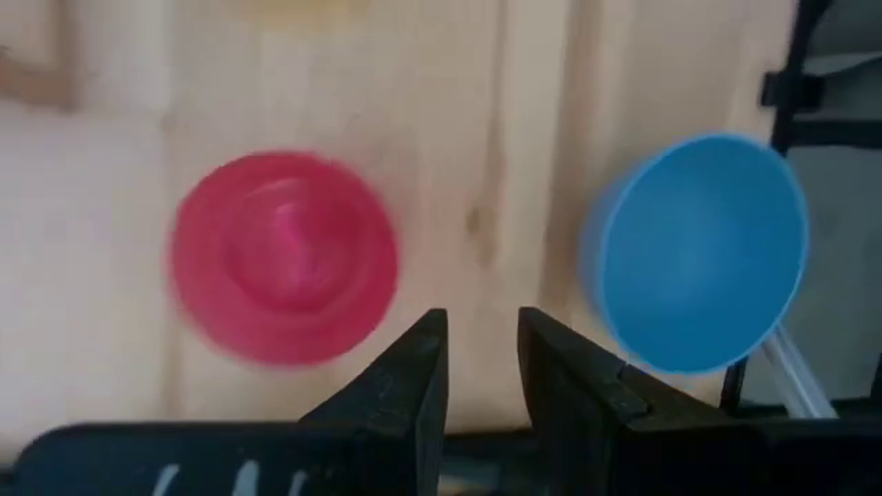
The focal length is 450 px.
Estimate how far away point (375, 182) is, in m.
0.285
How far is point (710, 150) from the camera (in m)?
0.292
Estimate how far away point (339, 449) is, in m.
0.035
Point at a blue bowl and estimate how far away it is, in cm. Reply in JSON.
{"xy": [696, 248], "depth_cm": 35.0}
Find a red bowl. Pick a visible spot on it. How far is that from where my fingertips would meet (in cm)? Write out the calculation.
Where the fingertips would meet: pixel (486, 330), depth ≈ 11.0 cm
Red bowl: pixel (285, 258), depth ≈ 27.9 cm
Ahead = object depth - fingertip depth = 27.9 - 11.0 = 16.9 cm
Right of the fingertips ≈ -11.0 cm
Down from the fingertips ≈ -1.5 cm
Total distance = √(ahead² + right² + down²) = √(16.9² + (-11.0)² + (-1.5)²) = 20.2 cm
